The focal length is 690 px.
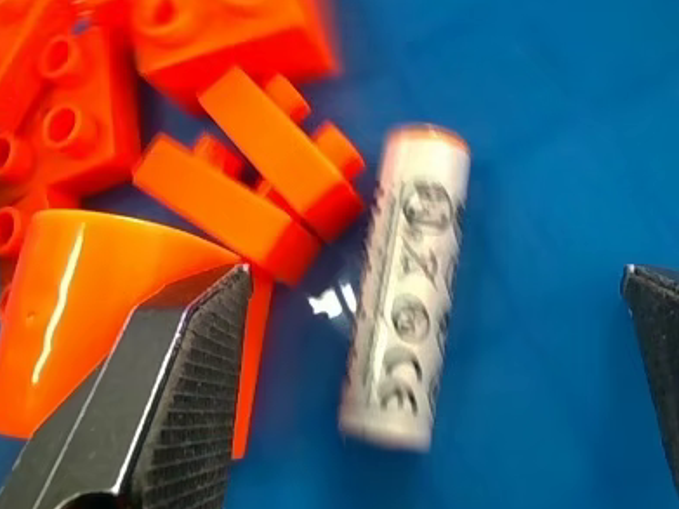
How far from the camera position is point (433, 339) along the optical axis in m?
0.10

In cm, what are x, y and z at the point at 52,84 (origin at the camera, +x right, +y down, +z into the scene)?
(-5.7, -3.4, 13.3)

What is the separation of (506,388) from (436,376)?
13 mm

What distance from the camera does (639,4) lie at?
0.12 meters

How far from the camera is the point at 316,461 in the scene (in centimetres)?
11.3

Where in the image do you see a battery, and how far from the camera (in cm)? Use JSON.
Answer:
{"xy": [402, 285], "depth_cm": 10.4}

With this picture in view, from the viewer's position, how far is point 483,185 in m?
0.12

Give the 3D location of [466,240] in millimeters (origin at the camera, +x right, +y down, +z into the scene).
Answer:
(22, -2, 118)

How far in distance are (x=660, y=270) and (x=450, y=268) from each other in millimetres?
30

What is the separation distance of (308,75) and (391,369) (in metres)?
0.06

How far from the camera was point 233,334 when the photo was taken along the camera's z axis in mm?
90

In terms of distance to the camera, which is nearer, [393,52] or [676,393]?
[676,393]

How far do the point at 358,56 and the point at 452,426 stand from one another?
0.236 feet

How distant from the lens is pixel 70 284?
0.09 metres

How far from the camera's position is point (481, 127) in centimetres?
12.3

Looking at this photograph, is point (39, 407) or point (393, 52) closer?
point (39, 407)

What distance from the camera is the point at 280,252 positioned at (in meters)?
0.11
